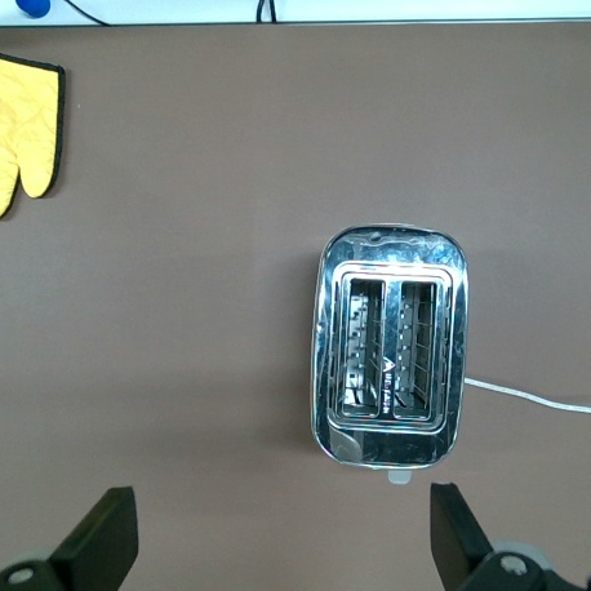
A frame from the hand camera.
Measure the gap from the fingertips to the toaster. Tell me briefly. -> Around 34.7 cm to the toaster.
